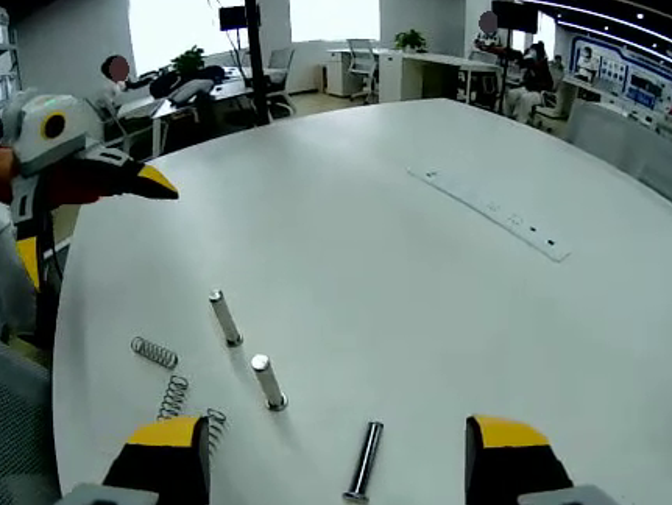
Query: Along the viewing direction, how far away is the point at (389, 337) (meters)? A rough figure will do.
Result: 0.27 m.
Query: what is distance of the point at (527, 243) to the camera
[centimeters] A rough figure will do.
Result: 37 cm.
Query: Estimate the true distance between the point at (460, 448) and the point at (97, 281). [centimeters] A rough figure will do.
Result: 44 cm.
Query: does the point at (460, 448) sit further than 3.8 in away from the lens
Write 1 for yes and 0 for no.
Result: 1
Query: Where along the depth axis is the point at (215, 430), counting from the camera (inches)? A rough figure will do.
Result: 8 in.
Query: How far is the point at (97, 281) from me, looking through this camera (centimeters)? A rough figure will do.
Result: 35 cm.
